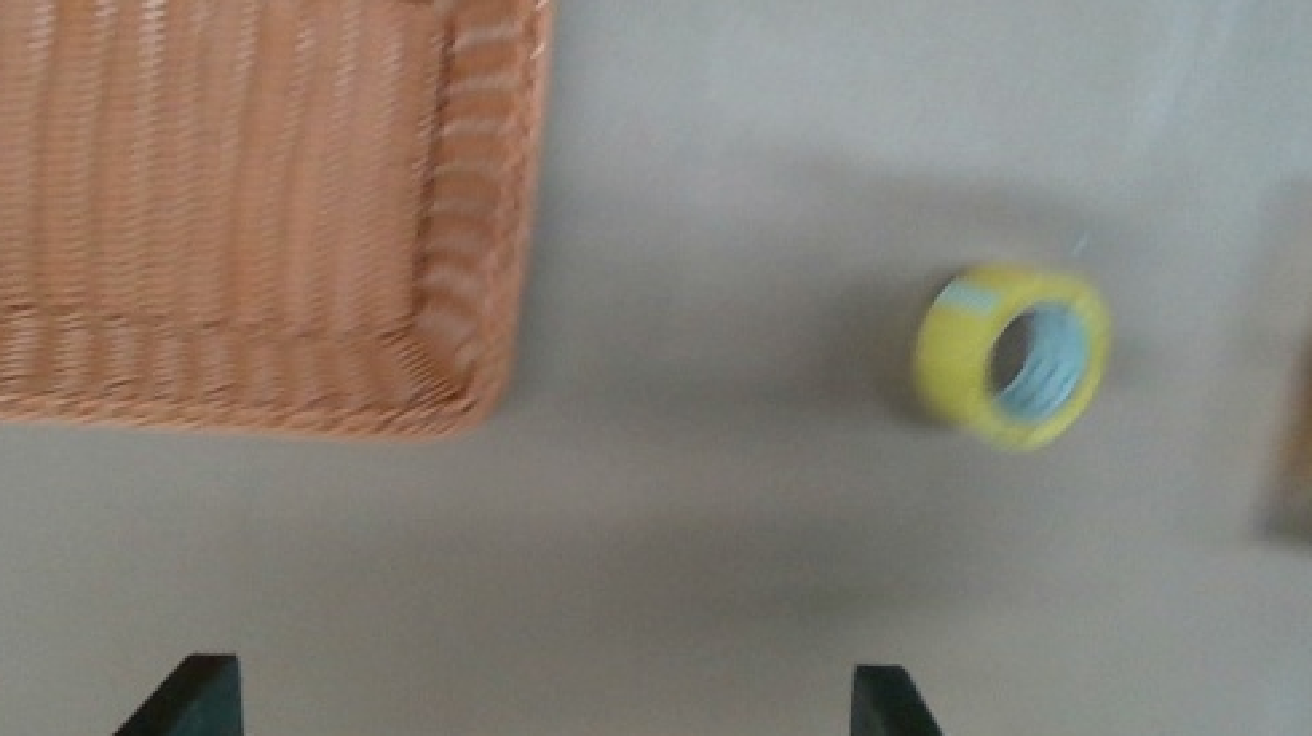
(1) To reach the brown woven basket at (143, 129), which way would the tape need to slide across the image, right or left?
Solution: left
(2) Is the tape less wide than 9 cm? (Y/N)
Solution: N
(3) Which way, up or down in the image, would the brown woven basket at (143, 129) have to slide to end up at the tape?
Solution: down
